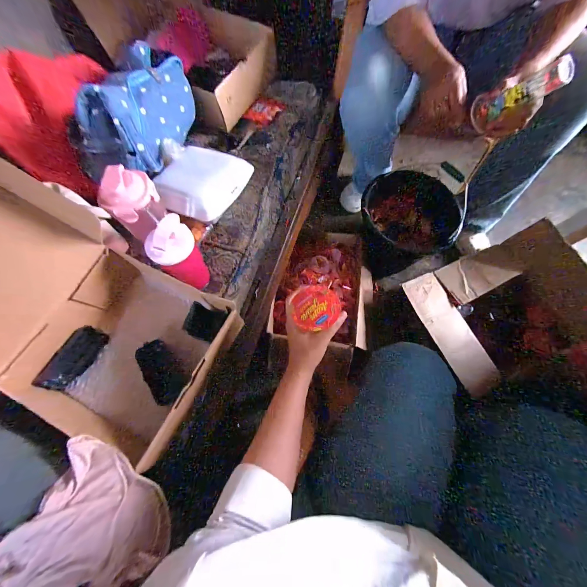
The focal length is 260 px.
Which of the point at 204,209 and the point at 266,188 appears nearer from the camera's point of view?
the point at 204,209

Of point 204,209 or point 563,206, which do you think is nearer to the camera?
point 204,209

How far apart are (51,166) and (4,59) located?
0.185 m

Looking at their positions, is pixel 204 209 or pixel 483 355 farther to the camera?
pixel 483 355

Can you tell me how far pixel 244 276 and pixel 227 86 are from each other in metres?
0.468

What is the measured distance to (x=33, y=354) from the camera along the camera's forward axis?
0.417m

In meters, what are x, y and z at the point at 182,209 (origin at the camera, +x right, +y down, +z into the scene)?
(-0.222, -0.167, 0.517)

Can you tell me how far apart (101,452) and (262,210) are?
503 millimetres

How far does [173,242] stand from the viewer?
422 millimetres

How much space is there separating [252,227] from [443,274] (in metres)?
0.566

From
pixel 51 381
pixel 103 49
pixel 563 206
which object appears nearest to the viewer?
pixel 51 381

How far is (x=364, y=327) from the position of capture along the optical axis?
731 millimetres

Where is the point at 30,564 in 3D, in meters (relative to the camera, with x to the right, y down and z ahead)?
(-0.301, 0.309, 0.297)

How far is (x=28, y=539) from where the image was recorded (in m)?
0.303

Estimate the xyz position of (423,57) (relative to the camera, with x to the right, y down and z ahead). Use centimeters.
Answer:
(30.9, -56.2, 62.0)

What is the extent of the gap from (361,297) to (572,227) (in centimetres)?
61.7

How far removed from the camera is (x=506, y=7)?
0.571 metres

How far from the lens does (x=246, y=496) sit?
28.2 cm

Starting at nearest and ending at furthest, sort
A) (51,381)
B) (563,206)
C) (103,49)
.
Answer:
(51,381) → (103,49) → (563,206)

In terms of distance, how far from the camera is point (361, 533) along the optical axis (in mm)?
228

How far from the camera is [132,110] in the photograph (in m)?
0.472

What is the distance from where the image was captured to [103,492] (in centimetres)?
32.8

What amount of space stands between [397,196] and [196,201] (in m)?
0.609
